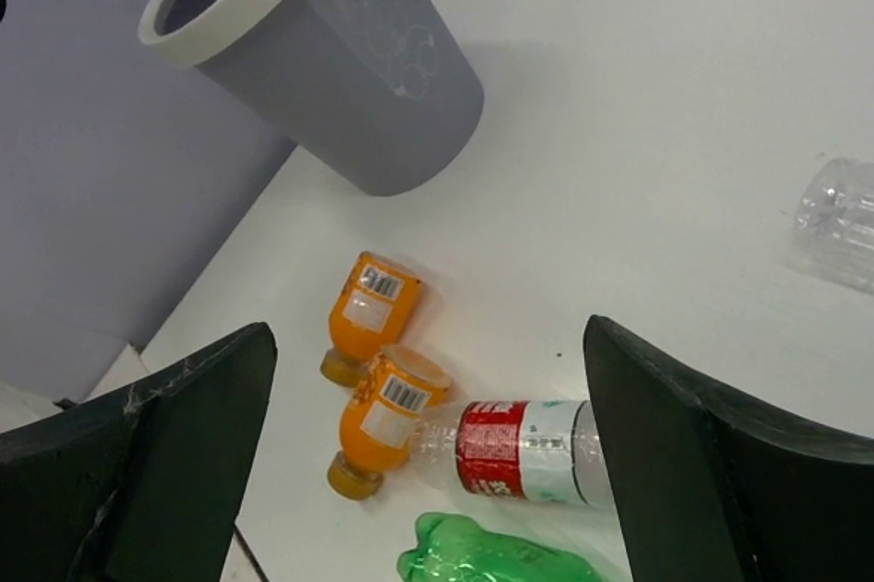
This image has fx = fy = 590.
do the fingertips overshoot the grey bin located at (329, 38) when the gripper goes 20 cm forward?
No.
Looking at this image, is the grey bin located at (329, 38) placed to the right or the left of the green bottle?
Left.
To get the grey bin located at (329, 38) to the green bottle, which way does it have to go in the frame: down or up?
Down.
